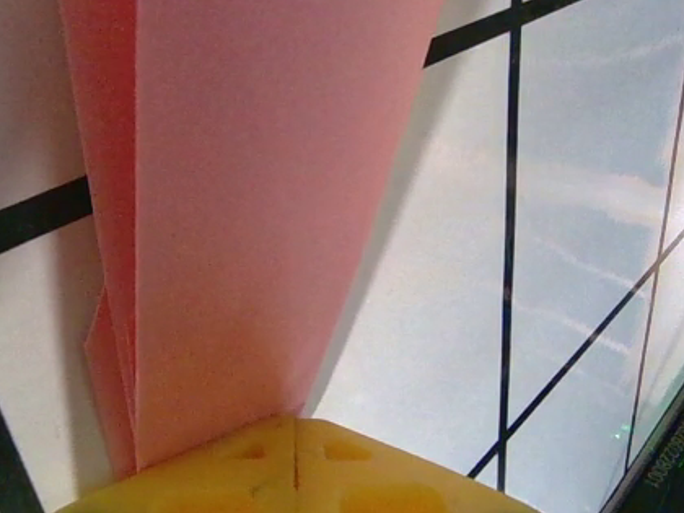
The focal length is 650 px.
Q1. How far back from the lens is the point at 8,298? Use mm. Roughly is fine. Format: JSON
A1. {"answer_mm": 58}

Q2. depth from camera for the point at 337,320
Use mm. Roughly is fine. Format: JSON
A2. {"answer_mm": 98}

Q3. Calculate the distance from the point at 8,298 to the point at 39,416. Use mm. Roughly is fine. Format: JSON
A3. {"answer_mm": 14}

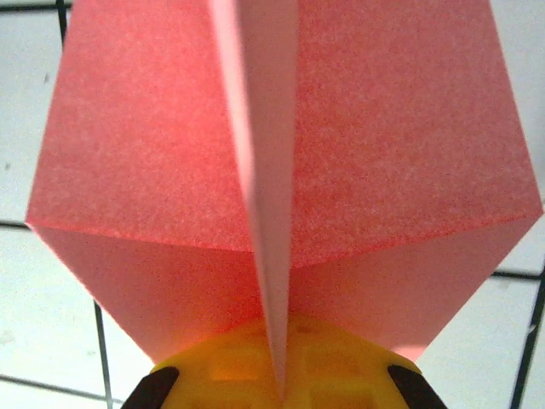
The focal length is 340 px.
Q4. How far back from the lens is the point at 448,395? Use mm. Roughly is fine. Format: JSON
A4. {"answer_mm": 147}

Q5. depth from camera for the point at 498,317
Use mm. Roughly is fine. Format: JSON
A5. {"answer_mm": 134}

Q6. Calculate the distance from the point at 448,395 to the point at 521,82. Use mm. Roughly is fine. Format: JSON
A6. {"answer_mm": 130}

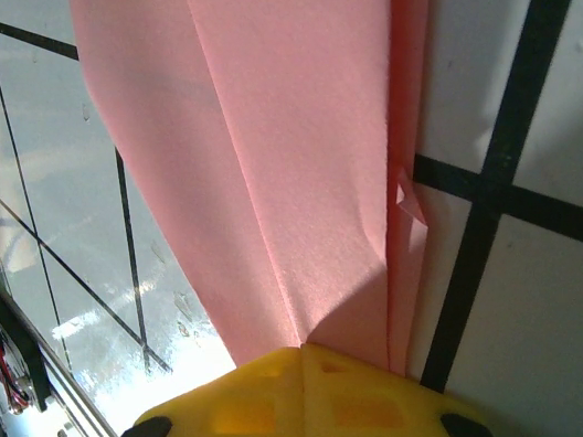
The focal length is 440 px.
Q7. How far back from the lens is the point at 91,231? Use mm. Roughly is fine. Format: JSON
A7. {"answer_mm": 161}

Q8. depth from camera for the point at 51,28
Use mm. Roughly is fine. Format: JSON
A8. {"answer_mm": 128}

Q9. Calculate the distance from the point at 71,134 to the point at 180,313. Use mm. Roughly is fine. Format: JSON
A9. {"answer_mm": 71}

